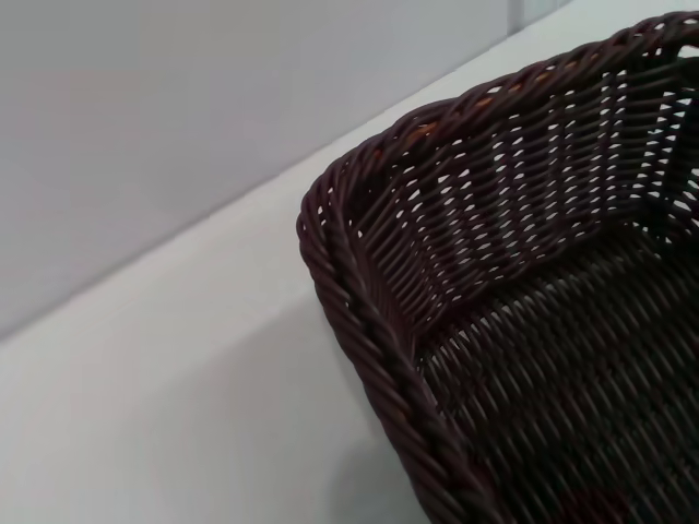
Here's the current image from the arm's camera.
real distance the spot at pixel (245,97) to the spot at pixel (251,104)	0.8 cm.
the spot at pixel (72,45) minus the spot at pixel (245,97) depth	-8.4 cm.
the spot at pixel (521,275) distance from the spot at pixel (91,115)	26.6 cm.
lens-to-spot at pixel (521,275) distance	39.7 cm.
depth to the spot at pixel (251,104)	44.1 cm.
